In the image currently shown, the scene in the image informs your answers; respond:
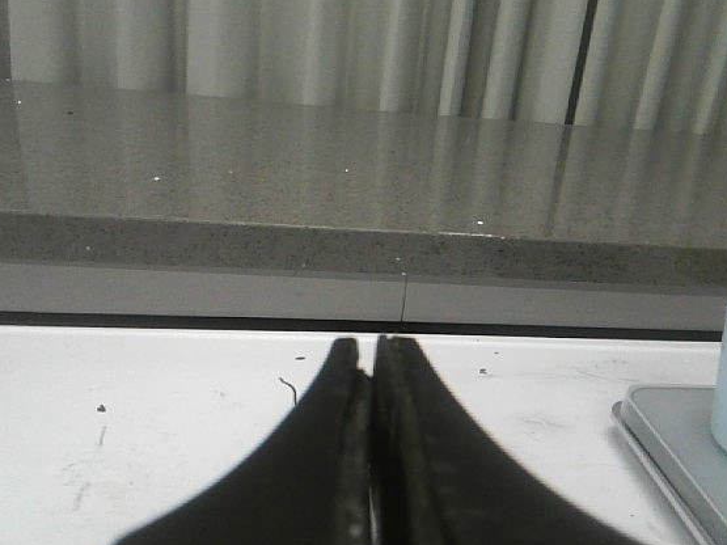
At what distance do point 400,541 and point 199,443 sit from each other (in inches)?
14.10

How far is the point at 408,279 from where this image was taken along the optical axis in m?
0.549

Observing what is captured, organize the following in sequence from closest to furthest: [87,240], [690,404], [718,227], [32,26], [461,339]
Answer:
[690,404], [87,240], [461,339], [718,227], [32,26]

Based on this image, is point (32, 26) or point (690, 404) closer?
point (690, 404)

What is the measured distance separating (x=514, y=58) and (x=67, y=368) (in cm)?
92.2

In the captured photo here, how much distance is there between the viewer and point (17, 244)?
50.5 centimetres

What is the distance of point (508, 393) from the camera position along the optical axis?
1.610ft

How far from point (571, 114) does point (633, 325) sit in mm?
688

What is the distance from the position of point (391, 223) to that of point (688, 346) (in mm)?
297

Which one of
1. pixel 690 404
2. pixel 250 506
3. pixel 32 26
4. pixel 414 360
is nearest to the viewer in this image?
pixel 250 506

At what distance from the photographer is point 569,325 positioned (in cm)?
59.1

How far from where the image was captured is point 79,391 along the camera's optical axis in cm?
45.3

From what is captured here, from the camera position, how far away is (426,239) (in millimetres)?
529

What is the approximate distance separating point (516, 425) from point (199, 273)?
0.274 meters

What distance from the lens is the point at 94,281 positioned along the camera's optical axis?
526 mm

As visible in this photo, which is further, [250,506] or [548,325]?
[548,325]

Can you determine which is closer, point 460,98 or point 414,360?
point 414,360

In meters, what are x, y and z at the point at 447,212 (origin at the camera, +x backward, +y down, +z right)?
(-0.587, -0.055, 0.077)

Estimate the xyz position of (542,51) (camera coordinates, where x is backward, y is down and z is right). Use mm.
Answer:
(-1120, -392, 319)

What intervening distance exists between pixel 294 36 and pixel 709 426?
897mm

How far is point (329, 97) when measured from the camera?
112.1 cm

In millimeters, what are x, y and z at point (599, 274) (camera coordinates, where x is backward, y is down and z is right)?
(-558, 2, 205)

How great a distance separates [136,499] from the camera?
14.33 inches
